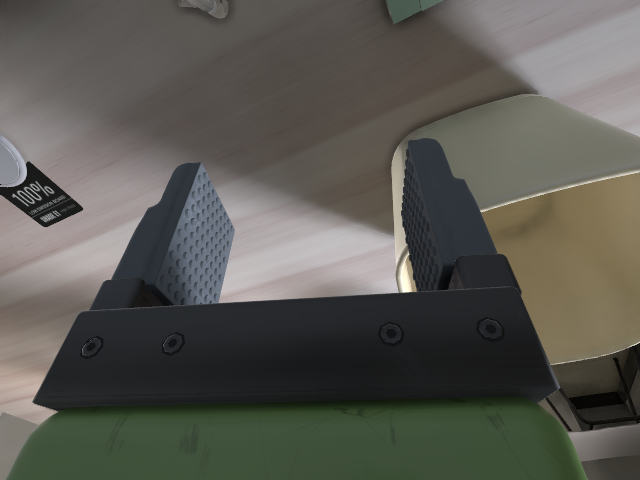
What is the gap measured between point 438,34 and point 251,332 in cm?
23.7

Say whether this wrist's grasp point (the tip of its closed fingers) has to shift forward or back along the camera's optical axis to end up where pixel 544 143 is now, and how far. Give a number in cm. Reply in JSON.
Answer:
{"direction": "forward", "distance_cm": 4.6}

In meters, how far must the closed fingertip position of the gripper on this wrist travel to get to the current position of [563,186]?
0.11

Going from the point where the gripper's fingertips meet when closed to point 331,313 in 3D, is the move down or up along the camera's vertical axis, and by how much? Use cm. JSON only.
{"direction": "down", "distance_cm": 3.4}

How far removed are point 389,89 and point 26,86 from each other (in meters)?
0.27

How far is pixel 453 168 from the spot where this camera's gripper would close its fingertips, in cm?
10.4

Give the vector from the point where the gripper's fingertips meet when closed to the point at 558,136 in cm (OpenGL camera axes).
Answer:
(13.2, 3.6, -4.7)

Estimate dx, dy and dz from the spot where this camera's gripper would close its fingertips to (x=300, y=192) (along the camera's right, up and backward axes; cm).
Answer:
(-1.4, 2.5, -17.7)

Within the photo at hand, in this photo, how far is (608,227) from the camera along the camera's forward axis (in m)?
0.24

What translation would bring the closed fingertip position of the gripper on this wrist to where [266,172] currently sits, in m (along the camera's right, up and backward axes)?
(-0.043, 0.041, -0.163)

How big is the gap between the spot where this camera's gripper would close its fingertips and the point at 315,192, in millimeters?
178

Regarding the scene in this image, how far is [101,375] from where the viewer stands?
0.06 metres

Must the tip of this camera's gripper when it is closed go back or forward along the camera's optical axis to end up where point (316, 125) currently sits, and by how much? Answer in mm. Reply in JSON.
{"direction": "forward", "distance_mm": 133}

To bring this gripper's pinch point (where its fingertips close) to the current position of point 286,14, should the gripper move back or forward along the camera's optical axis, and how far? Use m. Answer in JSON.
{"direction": "forward", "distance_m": 0.084}

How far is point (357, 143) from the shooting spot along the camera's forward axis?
0.895 feet

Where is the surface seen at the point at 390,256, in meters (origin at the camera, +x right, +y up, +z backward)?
(0.077, -0.018, -0.360)

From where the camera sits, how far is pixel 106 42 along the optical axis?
0.746 feet

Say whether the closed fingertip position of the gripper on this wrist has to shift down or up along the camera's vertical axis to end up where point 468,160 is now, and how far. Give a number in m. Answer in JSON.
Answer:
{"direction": "up", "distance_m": 0.027}

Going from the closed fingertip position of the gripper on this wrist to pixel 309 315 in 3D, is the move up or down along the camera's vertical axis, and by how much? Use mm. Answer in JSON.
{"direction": "down", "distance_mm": 34}

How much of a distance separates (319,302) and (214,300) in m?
0.07
